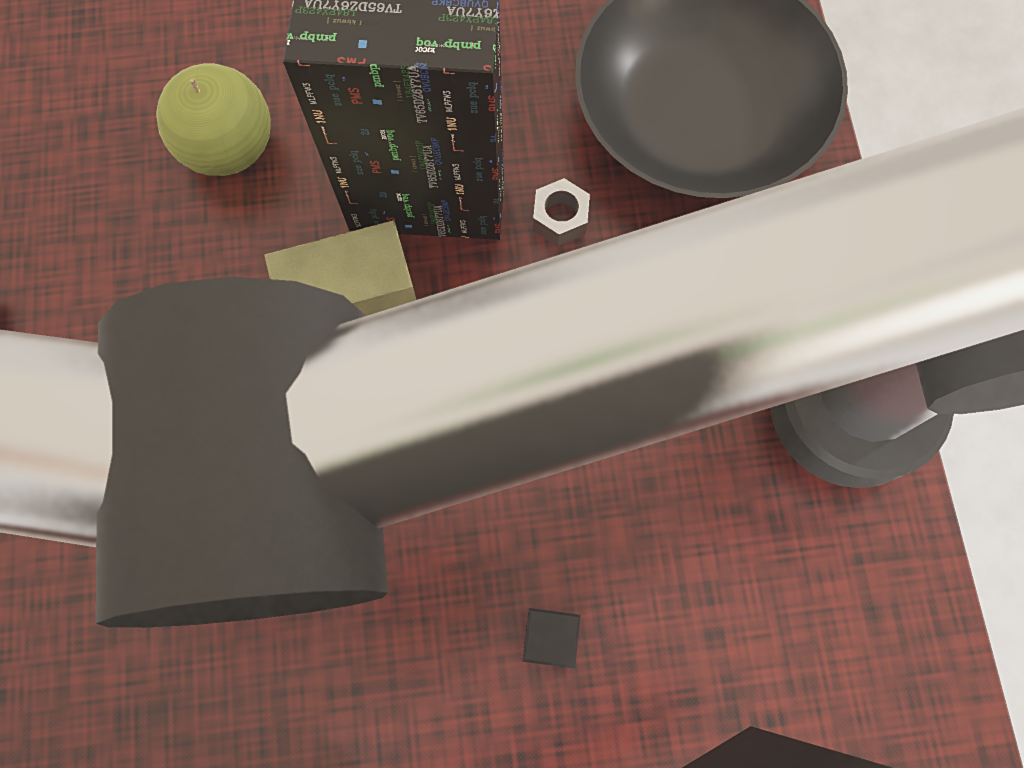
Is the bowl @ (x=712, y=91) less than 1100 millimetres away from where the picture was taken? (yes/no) yes
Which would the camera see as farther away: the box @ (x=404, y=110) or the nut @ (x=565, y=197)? the nut
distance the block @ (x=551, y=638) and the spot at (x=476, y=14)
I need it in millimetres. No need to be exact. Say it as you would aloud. three hundred one millimetres
